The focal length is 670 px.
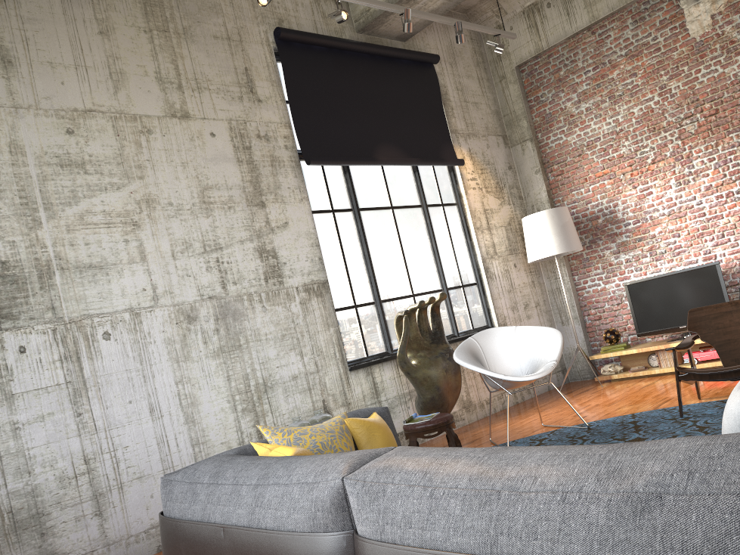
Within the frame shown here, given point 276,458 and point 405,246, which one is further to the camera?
point 405,246

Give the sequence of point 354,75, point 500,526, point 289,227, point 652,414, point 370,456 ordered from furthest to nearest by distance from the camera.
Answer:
point 354,75, point 289,227, point 652,414, point 370,456, point 500,526

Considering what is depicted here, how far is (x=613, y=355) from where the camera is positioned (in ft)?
26.5

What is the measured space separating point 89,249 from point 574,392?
18.6ft

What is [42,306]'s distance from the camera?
4.90 metres

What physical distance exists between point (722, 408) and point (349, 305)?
3.54 metres

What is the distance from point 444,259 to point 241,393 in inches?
130

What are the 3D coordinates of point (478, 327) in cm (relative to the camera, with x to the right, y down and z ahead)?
(134, 62, 824)

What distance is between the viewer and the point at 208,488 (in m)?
2.63

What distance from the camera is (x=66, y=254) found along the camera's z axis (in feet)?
16.7

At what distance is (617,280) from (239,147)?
5.09m

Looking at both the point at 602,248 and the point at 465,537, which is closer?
the point at 465,537

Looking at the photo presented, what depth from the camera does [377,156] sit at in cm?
753

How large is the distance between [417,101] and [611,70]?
2.44 metres

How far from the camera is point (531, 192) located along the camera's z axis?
924cm

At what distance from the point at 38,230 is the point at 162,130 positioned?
1.43 metres

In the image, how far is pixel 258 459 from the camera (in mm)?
2638

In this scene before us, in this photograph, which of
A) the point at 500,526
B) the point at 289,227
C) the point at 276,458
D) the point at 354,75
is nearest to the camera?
the point at 500,526

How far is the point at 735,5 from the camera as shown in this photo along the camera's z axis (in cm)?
728

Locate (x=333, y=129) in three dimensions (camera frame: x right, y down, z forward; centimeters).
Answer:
(-39, -158, 723)

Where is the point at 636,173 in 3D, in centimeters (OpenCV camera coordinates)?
(327, -127, 824)

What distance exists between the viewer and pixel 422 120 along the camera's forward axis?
8219 mm

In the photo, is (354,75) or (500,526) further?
(354,75)
